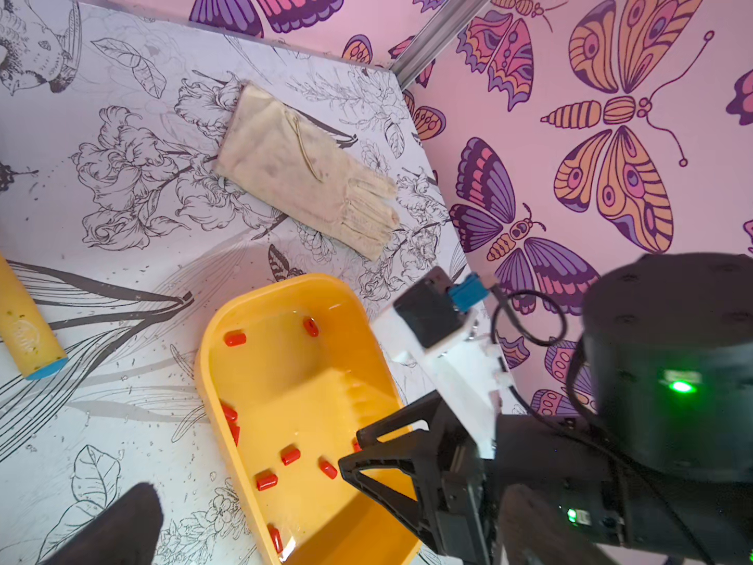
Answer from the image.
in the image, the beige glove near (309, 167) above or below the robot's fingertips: above
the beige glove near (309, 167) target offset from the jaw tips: left by 2.8 cm, up by 3.6 cm and forward by 39.9 cm
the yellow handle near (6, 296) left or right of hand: left
